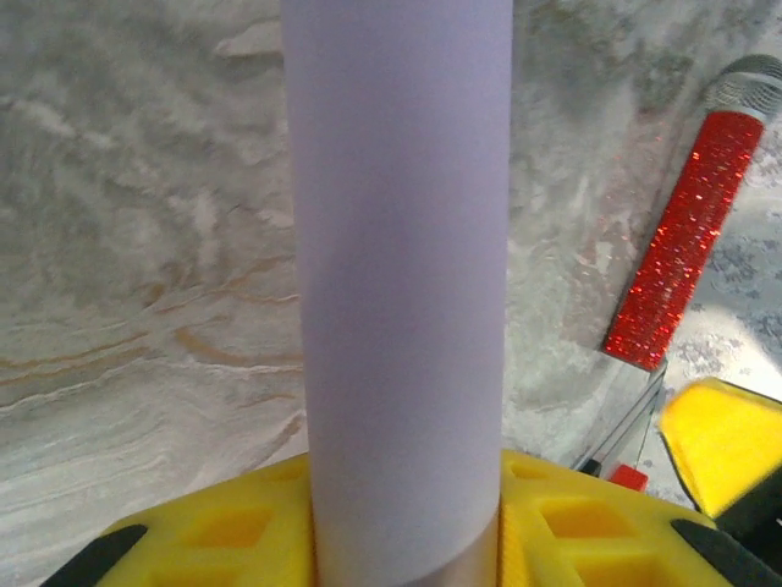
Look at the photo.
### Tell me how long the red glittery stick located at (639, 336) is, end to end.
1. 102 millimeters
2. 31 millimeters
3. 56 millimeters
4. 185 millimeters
4

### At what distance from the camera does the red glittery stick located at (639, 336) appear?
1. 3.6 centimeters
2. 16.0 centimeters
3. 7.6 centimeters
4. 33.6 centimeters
4

